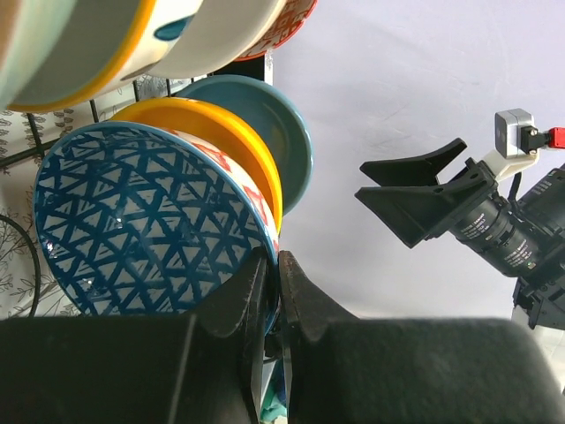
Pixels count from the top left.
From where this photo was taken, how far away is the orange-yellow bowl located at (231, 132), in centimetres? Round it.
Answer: about 17 centimetres
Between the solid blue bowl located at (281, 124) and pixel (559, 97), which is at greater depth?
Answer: pixel (559, 97)
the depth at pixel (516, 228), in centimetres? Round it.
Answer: about 36 centimetres
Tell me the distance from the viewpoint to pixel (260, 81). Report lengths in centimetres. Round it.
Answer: about 23 centimetres
